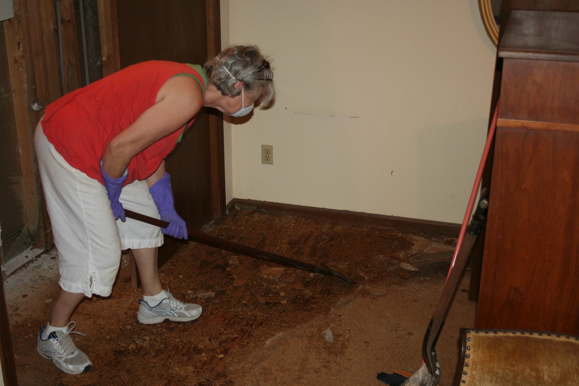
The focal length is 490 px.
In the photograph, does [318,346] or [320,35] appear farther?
[320,35]

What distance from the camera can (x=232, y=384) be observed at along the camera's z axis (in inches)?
68.0

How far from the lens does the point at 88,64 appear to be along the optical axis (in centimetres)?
228

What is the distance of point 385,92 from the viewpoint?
9.28ft

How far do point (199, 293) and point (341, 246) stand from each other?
91 centimetres

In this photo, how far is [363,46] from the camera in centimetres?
278

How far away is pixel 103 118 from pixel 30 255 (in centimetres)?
135

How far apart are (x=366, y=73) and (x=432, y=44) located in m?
0.39

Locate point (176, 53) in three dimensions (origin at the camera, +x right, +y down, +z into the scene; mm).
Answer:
(-565, -697, 2455)

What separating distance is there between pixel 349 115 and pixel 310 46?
46 centimetres

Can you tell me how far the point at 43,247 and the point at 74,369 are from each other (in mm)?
1040

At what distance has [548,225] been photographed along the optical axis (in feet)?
4.15

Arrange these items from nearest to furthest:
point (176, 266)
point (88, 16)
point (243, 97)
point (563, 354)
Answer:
1. point (563, 354)
2. point (243, 97)
3. point (88, 16)
4. point (176, 266)

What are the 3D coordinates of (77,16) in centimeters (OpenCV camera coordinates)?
(-94, -78, 218)

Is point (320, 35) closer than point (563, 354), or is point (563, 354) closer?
point (563, 354)

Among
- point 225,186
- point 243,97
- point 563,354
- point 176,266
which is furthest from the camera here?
point 225,186

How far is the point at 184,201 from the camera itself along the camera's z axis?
272 cm

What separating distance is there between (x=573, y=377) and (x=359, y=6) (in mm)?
2177

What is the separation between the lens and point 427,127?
282cm

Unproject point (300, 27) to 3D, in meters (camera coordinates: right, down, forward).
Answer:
(0.06, -0.96, 2.85)

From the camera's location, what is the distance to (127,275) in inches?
97.4

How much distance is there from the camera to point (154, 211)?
77.3 inches
